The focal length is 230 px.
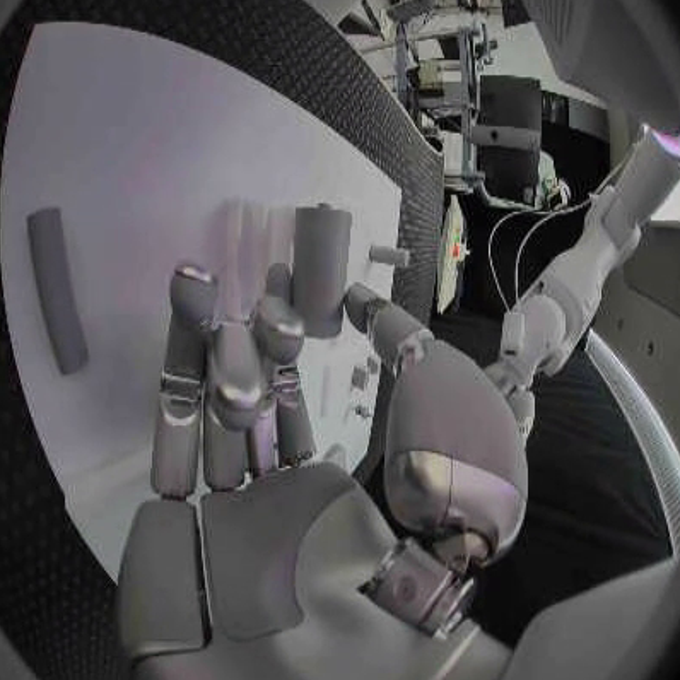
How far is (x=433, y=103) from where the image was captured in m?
0.86

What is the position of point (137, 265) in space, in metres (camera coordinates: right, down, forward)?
(-0.091, -0.027, 0.076)

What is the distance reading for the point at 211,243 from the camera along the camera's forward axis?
106mm

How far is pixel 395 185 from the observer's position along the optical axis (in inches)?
11.51

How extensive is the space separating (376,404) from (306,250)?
33.3cm

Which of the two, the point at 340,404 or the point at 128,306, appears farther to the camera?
the point at 340,404

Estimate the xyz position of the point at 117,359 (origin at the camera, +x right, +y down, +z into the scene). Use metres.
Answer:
(-0.103, 0.009, 0.075)

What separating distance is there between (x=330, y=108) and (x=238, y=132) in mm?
98

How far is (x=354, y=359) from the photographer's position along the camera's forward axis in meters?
0.28

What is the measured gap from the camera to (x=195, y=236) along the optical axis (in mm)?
97

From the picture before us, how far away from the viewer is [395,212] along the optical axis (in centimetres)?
30.3

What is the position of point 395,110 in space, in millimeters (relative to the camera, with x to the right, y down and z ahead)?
(85, -260, 261)

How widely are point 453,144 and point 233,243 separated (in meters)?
1.99

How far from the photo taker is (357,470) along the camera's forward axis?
42.3 cm

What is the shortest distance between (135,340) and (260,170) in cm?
10.5

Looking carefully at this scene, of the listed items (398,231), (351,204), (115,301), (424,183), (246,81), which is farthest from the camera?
(424,183)

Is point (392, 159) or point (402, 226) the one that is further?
point (402, 226)

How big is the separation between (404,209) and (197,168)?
12.39 inches

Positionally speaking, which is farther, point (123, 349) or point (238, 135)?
point (238, 135)

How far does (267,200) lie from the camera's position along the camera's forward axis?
129 mm

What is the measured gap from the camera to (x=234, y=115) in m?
0.10

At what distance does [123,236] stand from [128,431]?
0.08 meters

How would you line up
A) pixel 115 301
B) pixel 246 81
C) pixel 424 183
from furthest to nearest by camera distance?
1. pixel 424 183
2. pixel 246 81
3. pixel 115 301
